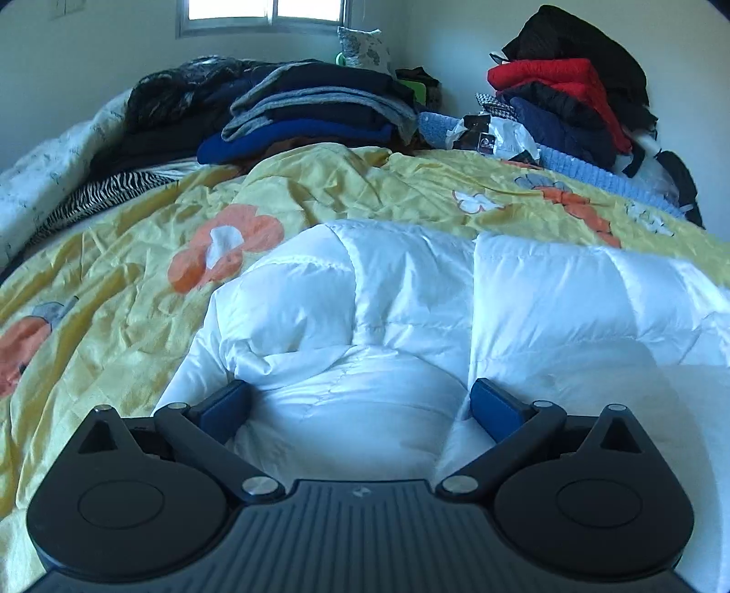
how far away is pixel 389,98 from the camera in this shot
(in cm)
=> 38.2 centimeters
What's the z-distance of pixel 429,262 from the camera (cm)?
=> 15.4 centimeters
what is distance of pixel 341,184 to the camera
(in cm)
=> 28.4 centimeters
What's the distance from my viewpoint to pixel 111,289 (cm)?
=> 21.0 centimeters
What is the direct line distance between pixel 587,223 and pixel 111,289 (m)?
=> 0.456 meters
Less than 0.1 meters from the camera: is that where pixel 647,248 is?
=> no
